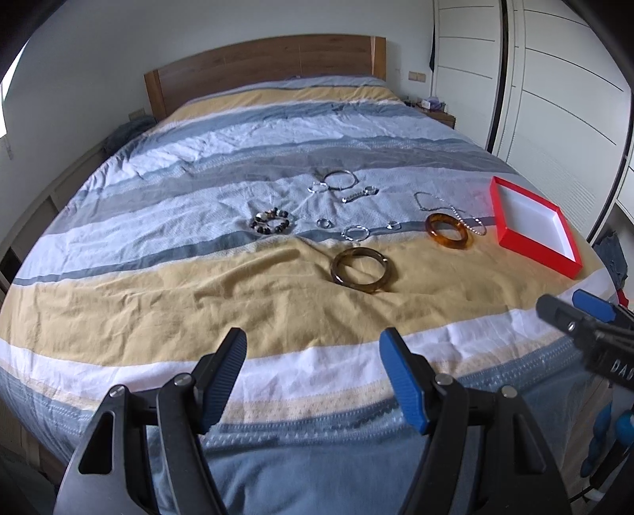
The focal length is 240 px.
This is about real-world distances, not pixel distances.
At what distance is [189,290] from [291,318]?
139 mm

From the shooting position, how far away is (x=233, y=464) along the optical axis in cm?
14.2

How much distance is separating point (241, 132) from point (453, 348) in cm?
91.2

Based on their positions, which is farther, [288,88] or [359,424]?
[288,88]

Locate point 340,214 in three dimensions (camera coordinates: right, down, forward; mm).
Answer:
(45, -84, 388)

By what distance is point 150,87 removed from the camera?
3.845ft

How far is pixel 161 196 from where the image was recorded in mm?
483

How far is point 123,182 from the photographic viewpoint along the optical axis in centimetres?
60.5

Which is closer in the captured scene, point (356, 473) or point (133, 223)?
point (356, 473)

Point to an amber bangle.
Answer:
(449, 231)

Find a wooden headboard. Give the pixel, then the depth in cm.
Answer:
[266, 65], 128.7 cm

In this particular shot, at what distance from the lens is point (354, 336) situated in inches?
9.64

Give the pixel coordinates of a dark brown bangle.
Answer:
(359, 270)

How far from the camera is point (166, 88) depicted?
1226 mm

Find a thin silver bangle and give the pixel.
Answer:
[339, 179]

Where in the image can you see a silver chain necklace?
[456, 212]

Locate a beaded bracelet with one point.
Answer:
(270, 223)

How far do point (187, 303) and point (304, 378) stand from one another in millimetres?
171

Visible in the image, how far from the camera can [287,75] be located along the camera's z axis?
1366 mm

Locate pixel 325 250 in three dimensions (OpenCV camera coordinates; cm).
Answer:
(1.6, -2.3, 33.3)

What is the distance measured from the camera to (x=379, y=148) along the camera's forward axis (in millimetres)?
579

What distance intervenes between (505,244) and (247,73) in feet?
6.114

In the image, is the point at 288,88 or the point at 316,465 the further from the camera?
the point at 288,88
